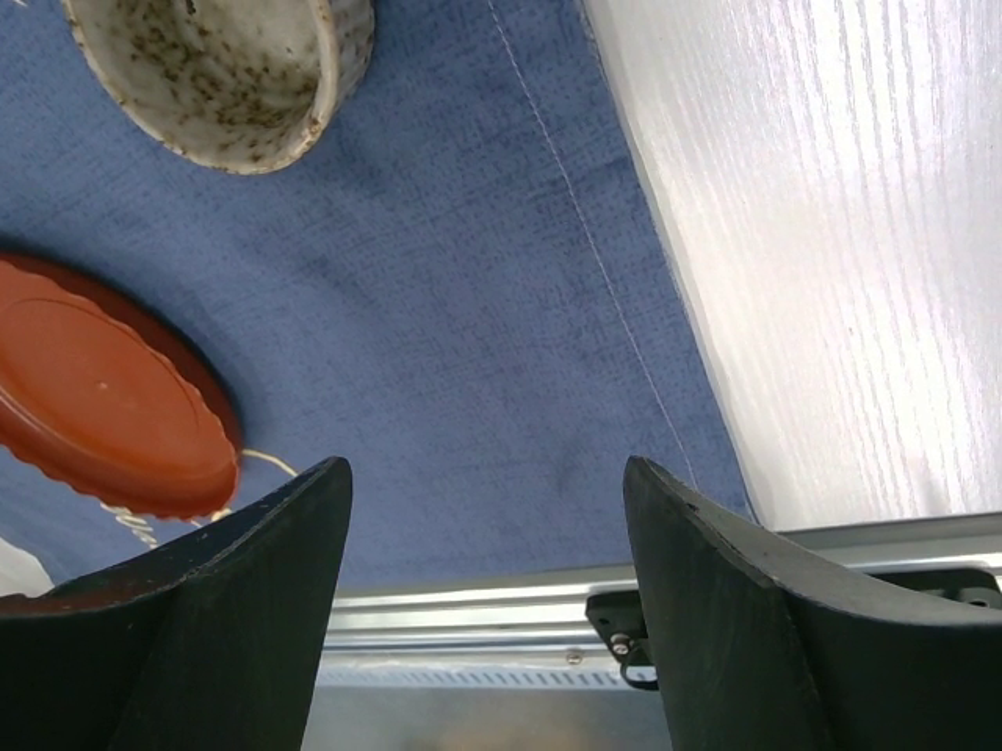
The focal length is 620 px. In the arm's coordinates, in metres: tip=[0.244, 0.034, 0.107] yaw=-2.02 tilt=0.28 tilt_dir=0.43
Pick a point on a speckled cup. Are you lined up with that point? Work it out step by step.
Speckled cup: at (238, 85)
Where the gripper would land: (544, 278)
Gap right in the image: about -0.100 m
Gap up in the image: about 0.058 m
Image right, in the arm's axes = (cos(yaw), sin(yaw)) = (cos(-2.02), sin(-2.02)) = (-0.434, -0.901)
Image up, in the arm's axes = (-sin(yaw), cos(yaw)) = (0.901, -0.434)
Move = gap right * image right + gap up * image up = -0.100 * (-0.434, -0.901) + 0.058 * (0.901, -0.434) = (0.096, 0.065) m
New position = tip + move = (0.244, 0.034) + (0.096, 0.065) = (0.340, 0.099) m
Length of the move = sqrt(0.096^2 + 0.065^2) = 0.116 m
Lined up (within 0.02 m)? 0.116 >= 0.02, so no
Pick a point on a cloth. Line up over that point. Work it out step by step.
Cloth: at (436, 304)
Where the gripper would land: (544, 278)
Gap right in the image: about -0.041 m
Gap up in the image: about -0.018 m
Image right, in the arm's axes = (cos(yaw), sin(yaw)) = (cos(-2.02), sin(-2.02)) = (-0.434, -0.901)
Image up, in the arm's axes = (-sin(yaw), cos(yaw)) = (0.901, -0.434)
Move = gap right * image right + gap up * image up = -0.041 * (-0.434, -0.901) + (-0.018) * (0.901, -0.434) = (0.002, 0.045) m
New position = tip + move = (0.244, 0.034) + (0.002, 0.045) = (0.246, 0.079) m
Length of the move = sqrt(0.002^2 + 0.045^2) = 0.045 m
Lined up before the move (within 0.02 m)? 0.045 >= 0.02, so no
